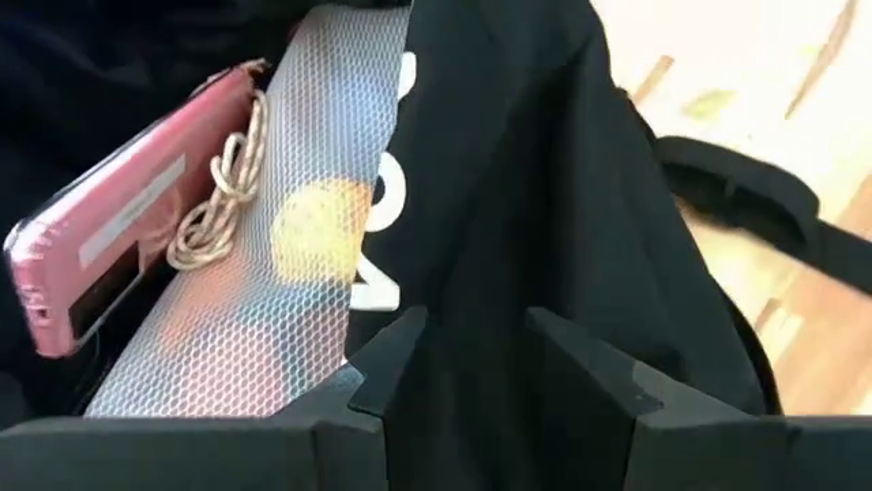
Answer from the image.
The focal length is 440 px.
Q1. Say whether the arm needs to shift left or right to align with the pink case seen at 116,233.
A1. Left.

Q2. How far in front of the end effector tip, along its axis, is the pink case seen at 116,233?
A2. 71 mm.

